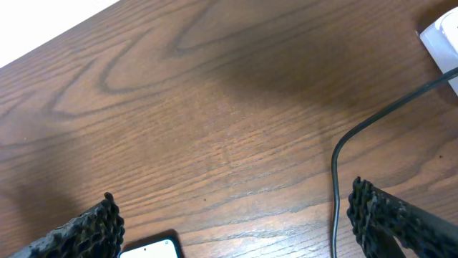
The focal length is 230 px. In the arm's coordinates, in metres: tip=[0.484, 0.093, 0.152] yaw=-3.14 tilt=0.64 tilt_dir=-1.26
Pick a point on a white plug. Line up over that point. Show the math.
White plug: at (439, 36)
Spot straight below the gripper: (260, 187)
Error right in the image ~ 0.165 m
Error up in the image ~ 0.136 m
Image right, in the arm's axes = (cos(yaw), sin(yaw)) = (cos(-3.14), sin(-3.14)) = (-1.000, -0.002)
Image up, in the arm's axes = (-sin(yaw), cos(yaw)) = (0.002, -1.000)
Move = error right * image right + error up * image up = 0.165 * (-1.000, -0.002) + 0.136 * (0.002, -1.000) = (-0.165, -0.136) m
New position = tip + move = (0.484, 0.093) + (-0.165, -0.136) = (0.319, -0.043) m
Distance to move = sqrt((-0.165)**2 + (-0.136)**2) = 0.214 m
Lined up to begin with (within 0.02 m)? 0.214 >= 0.02, so no
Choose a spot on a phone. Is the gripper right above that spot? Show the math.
Phone: at (159, 246)
Spot straight below the gripper: (260, 187)
Error right in the image ~ -0.110 m
Error up in the image ~ -0.066 m
Image right, in the arm's axes = (cos(yaw), sin(yaw)) = (cos(-3.14), sin(-3.14)) = (-1.000, -0.002)
Image up, in the arm's axes = (-sin(yaw), cos(yaw)) = (0.002, -1.000)
Move = error right * image right + error up * image up = -0.110 * (-1.000, -0.002) + (-0.066) * (0.002, -1.000) = (0.110, 0.066) m
New position = tip + move = (0.484, 0.093) + (0.110, 0.066) = (0.594, 0.159) m
Distance to move = sqrt(0.110**2 + 0.066**2) = 0.128 m
Lined up (within 0.02 m)? 0.128 >= 0.02, so no
